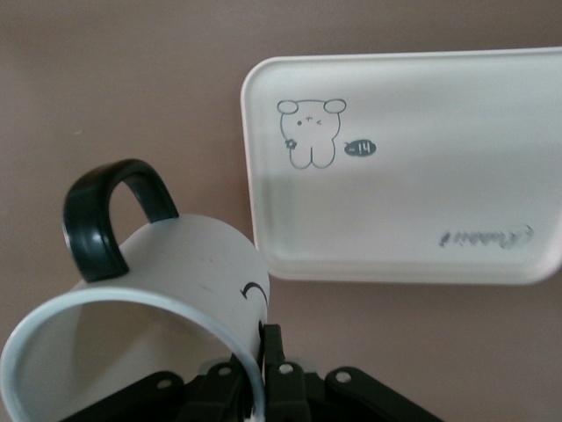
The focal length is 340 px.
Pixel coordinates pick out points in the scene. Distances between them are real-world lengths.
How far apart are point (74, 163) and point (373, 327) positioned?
1.200 feet

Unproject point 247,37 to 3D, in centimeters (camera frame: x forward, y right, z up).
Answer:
(26.9, -2.9, 14.1)

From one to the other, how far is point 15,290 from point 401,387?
50.5 centimetres

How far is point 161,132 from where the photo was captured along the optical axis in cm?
31.1

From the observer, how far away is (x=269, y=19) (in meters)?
0.26

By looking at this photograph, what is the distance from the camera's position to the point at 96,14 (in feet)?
0.89

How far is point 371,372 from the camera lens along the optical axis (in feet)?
1.40

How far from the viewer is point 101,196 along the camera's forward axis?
0.11 metres

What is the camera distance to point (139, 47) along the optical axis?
0.916ft

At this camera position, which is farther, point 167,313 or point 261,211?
point 261,211

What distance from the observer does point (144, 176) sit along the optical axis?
147mm

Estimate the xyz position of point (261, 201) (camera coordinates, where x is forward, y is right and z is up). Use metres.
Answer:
(0.331, -0.022, 0.012)

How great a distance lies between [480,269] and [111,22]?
407mm

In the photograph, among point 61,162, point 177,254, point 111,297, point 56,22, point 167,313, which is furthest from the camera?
point 61,162

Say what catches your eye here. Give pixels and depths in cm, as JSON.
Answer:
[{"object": "cup", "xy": [176, 291], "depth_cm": 11.1}, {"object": "black loop handle", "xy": [101, 221], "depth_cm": 11.0}, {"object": "tray", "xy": [421, 176], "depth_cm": 30.5}]

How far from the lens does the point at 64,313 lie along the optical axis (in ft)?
0.43

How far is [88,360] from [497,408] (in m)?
0.50

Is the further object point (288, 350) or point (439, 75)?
point (288, 350)
